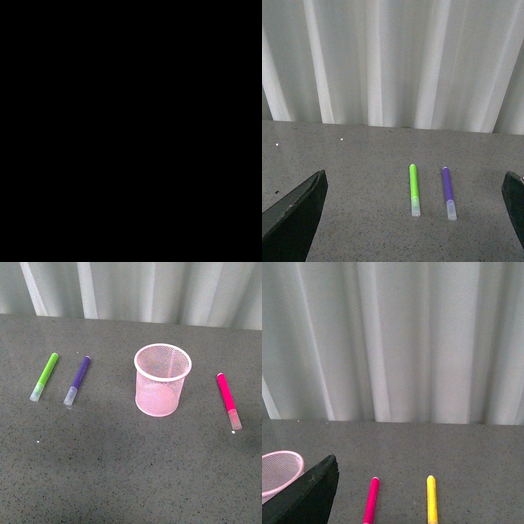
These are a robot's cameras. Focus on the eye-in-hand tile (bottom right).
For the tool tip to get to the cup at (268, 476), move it 23.8 centimeters left, 21.1 centimeters down and 19.8 centimeters forward.
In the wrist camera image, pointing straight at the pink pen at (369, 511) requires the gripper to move down.
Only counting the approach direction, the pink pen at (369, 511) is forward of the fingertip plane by 18.0 centimeters.
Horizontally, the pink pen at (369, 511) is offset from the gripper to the left.
